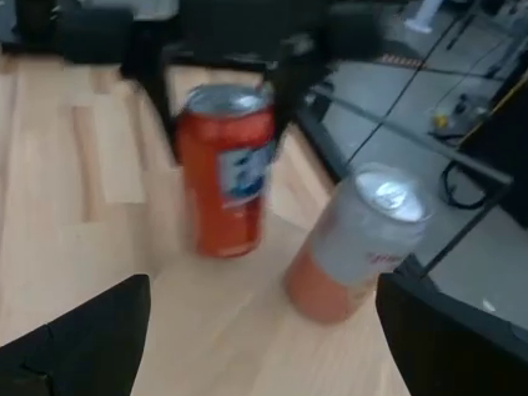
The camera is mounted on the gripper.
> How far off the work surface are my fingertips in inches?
9.0 in
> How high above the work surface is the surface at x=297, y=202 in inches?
0.0 in
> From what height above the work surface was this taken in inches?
12.4 in
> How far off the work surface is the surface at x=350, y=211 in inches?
5.8 in
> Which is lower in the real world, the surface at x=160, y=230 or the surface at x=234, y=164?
the surface at x=160, y=230
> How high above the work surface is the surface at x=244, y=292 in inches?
1.7 in
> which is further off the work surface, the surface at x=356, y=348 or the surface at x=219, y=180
the surface at x=219, y=180
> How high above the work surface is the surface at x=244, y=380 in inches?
1.7 in
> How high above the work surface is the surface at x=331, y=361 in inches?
1.7 in
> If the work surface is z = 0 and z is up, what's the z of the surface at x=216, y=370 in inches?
1.7 in
